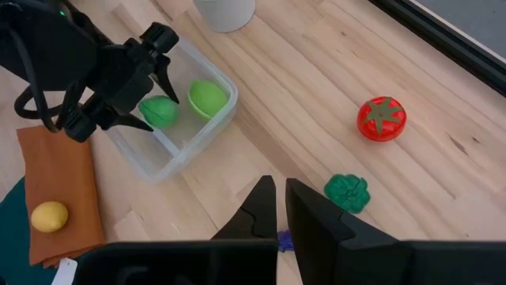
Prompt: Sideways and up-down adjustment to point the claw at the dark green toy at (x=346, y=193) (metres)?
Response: right 0.093 / down 0.092

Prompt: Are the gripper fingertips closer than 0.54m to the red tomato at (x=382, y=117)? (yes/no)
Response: Yes.

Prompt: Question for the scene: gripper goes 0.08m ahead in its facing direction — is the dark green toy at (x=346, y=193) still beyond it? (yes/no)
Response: Yes.

